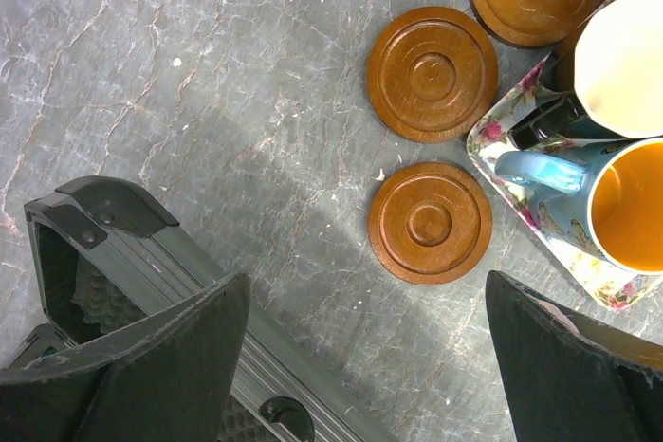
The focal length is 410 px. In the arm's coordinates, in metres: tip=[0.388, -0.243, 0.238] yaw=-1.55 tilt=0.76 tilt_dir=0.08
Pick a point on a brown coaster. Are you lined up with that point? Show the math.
Brown coaster: at (432, 66)
Where the gripper would land if lowered vertically: (382, 220)
Gap right in the image ≈ 0.043 m
Gap up in the image ≈ 0.128 m
Image right, in the arm's axes = (cos(yaw), sin(yaw)) = (cos(-1.55), sin(-1.55)) = (0.021, -1.000)
Image up, in the arm's axes = (-sin(yaw), cos(yaw)) = (1.000, 0.021)
Move = gap right · image right + gap up · image up = 0.043 · (0.021, -1.000) + 0.128 · (1.000, 0.021) = (0.129, -0.040) m
Target = tip + move = (0.388, -0.243) + (0.129, -0.040) = (0.517, -0.283) m
Distance to move = √(0.129² + (-0.040)²) = 0.135 m
Lined up (within 0.02 m)? 0.135 ≥ 0.02, so no
